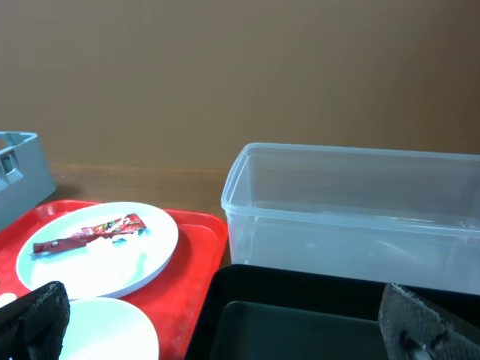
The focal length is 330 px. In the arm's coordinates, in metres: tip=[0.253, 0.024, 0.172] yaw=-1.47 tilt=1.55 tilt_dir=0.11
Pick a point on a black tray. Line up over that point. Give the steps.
Black tray: at (279, 314)
Where the gripper would land: below the image
Error right in the image ≈ 0.050 m
Error up in the image ≈ 0.157 m
Image right, in the arm's axes = (cos(yaw), sin(yaw)) = (cos(-1.47), sin(-1.47)) = (0.101, -0.995)
Image up, in the arm's axes = (-sin(yaw), cos(yaw)) = (0.995, 0.101)
Move = error right · image right + error up · image up = 0.050 · (0.101, -0.995) + 0.157 · (0.995, 0.101) = (0.161, -0.034) m
Target = tip + move = (0.253, 0.024) + (0.161, -0.034) = (0.414, -0.010) m
Distance to move = √(0.161² + (-0.034)²) = 0.165 m
Lined up before the move (within 0.02 m)? 0.165 ≥ 0.02, so no
